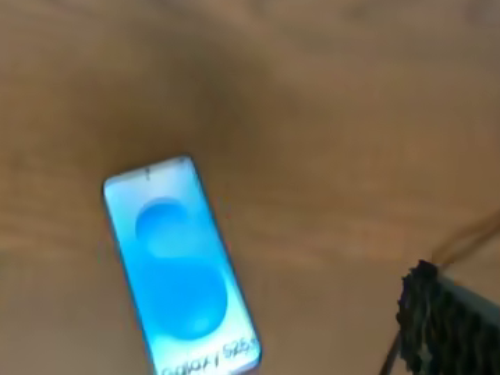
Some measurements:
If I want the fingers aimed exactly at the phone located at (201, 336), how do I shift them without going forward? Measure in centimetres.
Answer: 0.8 cm right; 18.5 cm down
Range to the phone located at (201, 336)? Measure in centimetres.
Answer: 30.7 cm
